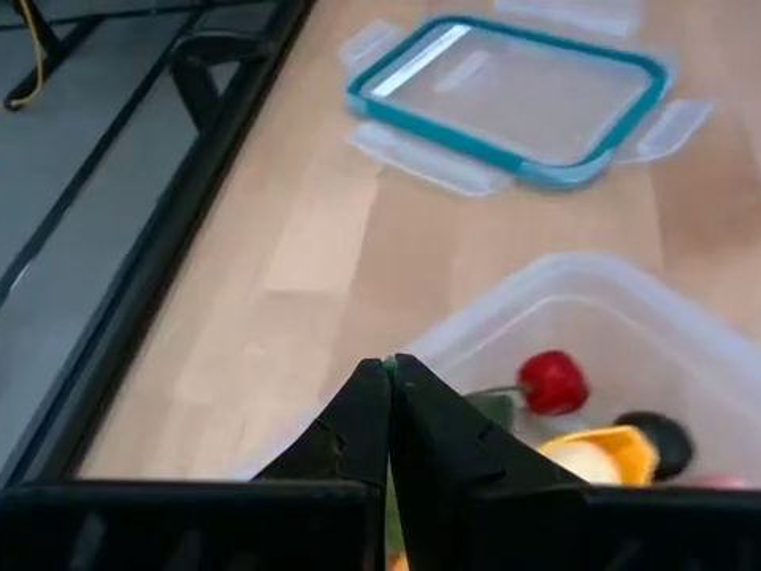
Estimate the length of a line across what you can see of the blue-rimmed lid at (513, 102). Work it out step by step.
Physical size ≈ 16.9 cm
Endpoints: (367, 69), (633, 129)
Apparent size = √((633 - 367)² + (129 - 69)²) = 273 px
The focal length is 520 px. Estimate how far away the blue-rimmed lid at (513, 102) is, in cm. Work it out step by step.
Distance from the camera = focal length × physical size / apparent size = 520 × 16.9 / 273 = 32.2 cm
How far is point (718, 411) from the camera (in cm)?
15.4
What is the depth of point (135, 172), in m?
1.774
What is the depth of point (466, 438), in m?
0.068
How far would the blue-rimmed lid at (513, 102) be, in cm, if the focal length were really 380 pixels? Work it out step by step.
Distance from the camera = focal length × physical size / apparent size = 380 × 16.9 / 273 = 23.5 cm
